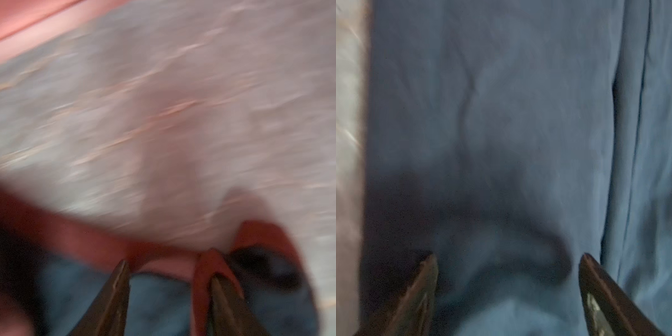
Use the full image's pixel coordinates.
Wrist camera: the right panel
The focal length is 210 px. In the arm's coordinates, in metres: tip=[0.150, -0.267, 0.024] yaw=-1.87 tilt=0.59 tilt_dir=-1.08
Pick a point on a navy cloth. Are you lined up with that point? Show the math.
Navy cloth: at (502, 105)
Where the gripper would land: (492, 249)
Error right in the image ≈ 0.002 m
Error up in the image ≈ 0.068 m
Image right, in the arm's axes = (cos(yaw), sin(yaw)) = (cos(-1.87), sin(-1.87)) = (-0.295, -0.956)
Image up, in the arm's axes = (-sin(yaw), cos(yaw)) = (0.956, -0.295)
Move = error right × image right + error up × image up = 0.002 × (-0.295, -0.956) + 0.068 × (0.956, -0.295) = (0.064, -0.022) m
New position = tip + move = (0.150, -0.267) + (0.064, -0.022) = (0.214, -0.289) m
Length of the move = √(0.064² + (-0.022)²) = 0.068 m
Lined up (within 0.02 m)? 0.068 ≥ 0.02, so no
